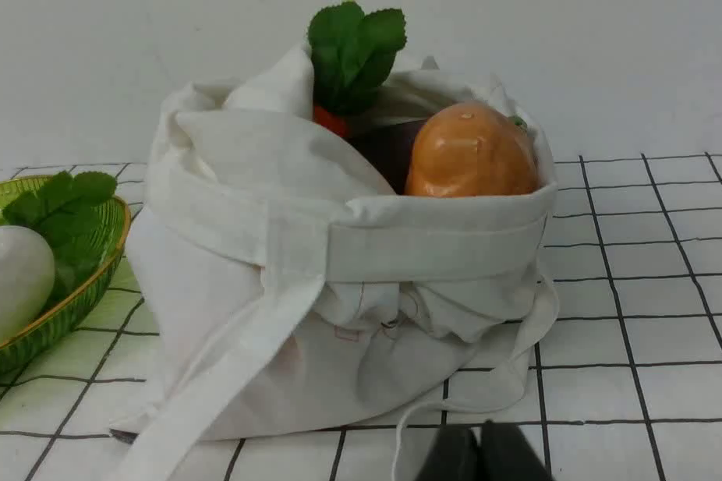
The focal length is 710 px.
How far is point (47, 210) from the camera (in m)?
0.45
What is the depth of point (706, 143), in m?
0.59
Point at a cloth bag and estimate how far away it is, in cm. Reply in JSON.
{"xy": [344, 332], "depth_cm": 30.3}
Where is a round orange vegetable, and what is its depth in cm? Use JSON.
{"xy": [472, 149], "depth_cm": 30.0}
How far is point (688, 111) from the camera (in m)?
0.57
